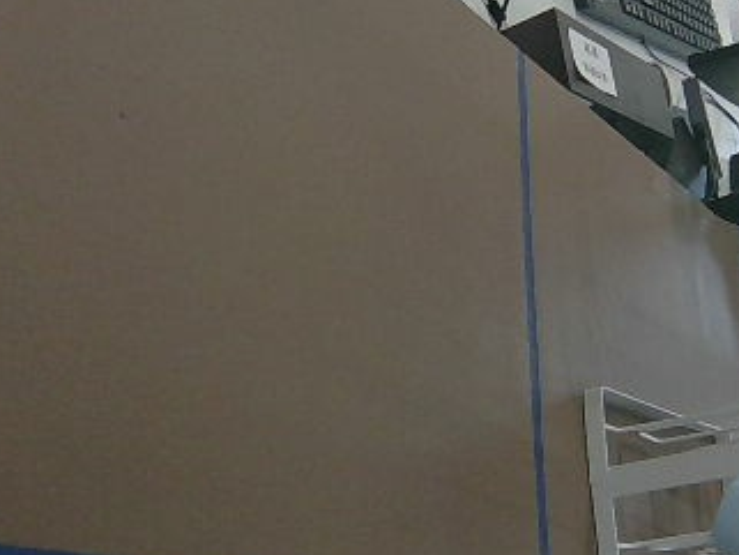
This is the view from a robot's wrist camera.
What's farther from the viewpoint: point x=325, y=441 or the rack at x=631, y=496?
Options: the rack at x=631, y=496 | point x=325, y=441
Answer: the rack at x=631, y=496
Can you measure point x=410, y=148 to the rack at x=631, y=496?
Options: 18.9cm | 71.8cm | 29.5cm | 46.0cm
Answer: 29.5cm
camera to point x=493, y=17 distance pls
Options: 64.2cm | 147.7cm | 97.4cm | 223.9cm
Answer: 97.4cm
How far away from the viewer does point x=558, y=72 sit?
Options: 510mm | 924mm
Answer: 924mm
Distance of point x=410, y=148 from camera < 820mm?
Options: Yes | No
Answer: Yes
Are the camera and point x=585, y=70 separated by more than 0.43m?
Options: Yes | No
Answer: Yes
